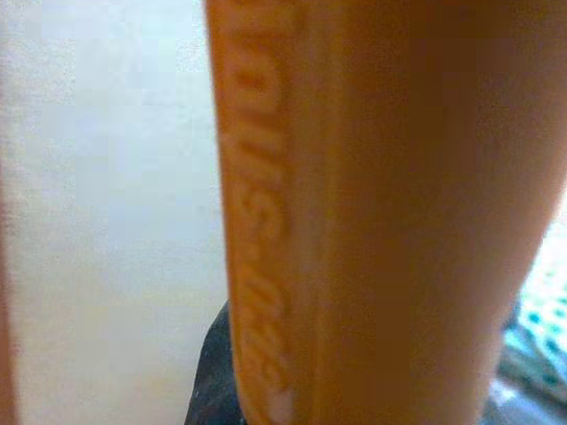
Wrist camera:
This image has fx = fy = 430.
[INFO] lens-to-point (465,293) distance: 0.05 m
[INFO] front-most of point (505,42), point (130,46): point (505,42)
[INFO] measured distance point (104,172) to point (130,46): 0.13 m
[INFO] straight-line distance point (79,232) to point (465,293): 0.48 m
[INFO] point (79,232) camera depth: 0.46 m
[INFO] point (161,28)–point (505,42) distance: 0.44 m
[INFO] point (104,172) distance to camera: 0.45 m
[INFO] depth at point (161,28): 0.42 m
